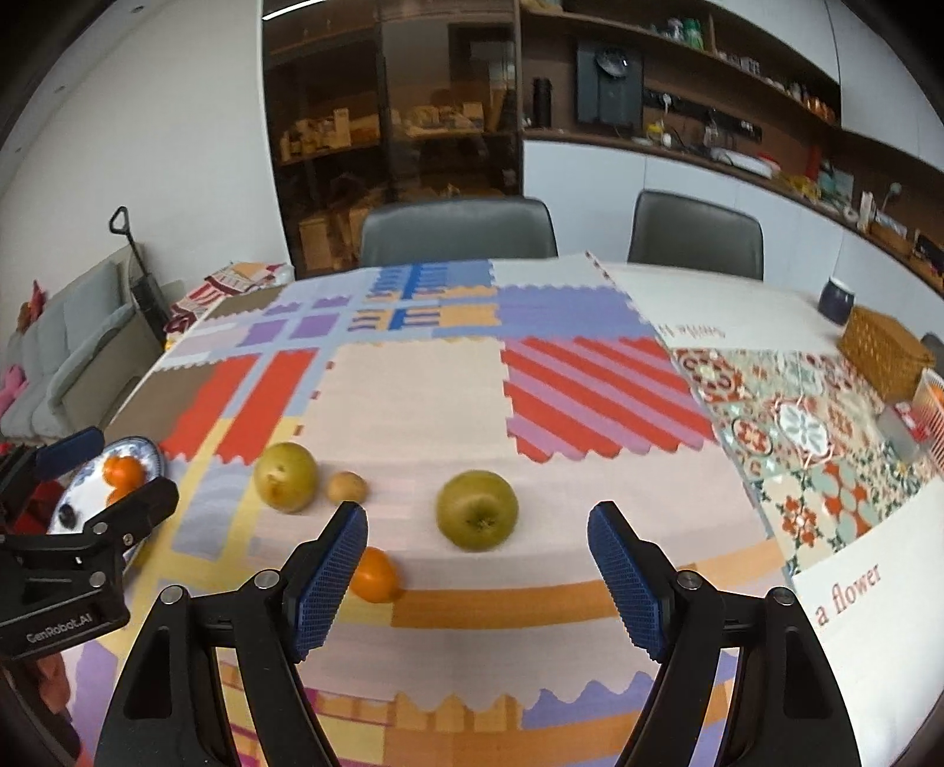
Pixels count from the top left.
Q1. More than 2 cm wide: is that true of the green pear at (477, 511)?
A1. Yes.

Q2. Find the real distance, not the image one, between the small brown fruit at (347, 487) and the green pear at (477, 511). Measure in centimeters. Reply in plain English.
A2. Estimated: 9.3 cm.

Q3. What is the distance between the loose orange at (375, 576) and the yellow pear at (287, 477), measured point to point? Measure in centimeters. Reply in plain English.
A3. It comes to 8.9 cm.

